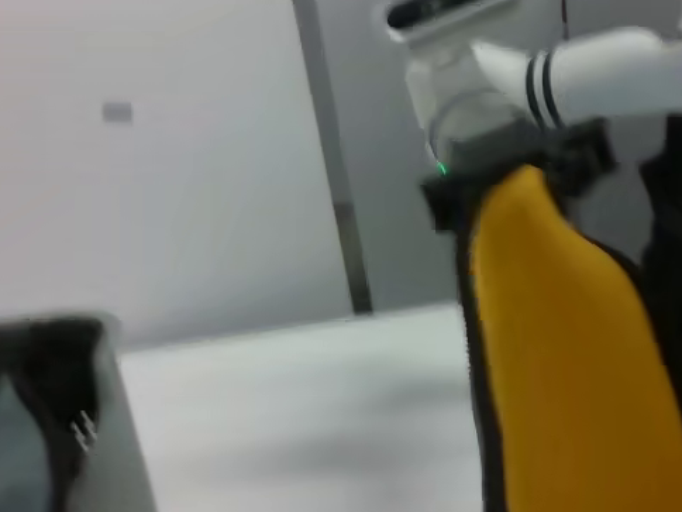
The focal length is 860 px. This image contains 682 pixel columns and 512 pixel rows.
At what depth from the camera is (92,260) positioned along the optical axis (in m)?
0.905

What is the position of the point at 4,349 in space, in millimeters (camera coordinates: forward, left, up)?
(542, 211, -59)

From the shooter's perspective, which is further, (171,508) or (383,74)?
(383,74)

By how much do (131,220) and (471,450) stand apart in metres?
0.434

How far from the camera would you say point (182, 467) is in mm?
722

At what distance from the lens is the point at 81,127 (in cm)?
84.8

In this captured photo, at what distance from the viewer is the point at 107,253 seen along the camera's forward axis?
0.904 m

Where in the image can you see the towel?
[571, 381]

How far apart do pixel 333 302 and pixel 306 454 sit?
28.7 cm

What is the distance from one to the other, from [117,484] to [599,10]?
1071mm

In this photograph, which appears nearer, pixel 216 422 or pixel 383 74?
pixel 216 422

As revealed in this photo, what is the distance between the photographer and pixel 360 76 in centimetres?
132.1

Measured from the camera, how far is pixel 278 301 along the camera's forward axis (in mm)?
956

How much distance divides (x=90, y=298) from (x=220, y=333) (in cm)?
14.5

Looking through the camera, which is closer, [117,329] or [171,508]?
[171,508]

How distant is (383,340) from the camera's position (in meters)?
0.850

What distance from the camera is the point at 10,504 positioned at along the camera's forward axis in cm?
40.3

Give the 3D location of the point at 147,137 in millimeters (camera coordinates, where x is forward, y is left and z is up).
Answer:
(861, 194, 119)
